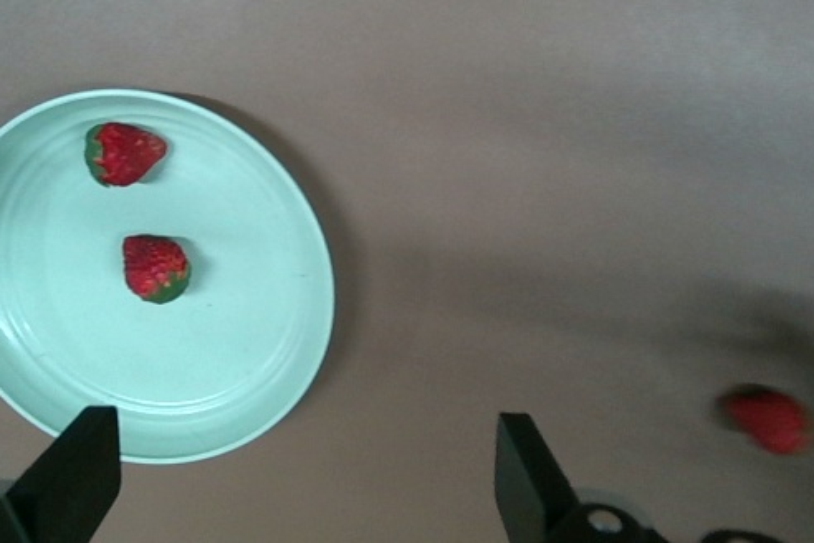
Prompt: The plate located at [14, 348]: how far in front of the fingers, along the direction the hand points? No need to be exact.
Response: Approx. 18 centimetres.

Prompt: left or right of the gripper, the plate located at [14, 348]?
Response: Left.

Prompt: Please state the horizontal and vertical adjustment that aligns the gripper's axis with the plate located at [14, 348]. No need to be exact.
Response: 17 centimetres to the left, 3 centimetres down.

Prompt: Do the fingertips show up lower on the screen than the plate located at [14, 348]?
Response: Yes.

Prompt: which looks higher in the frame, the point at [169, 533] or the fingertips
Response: The fingertips.

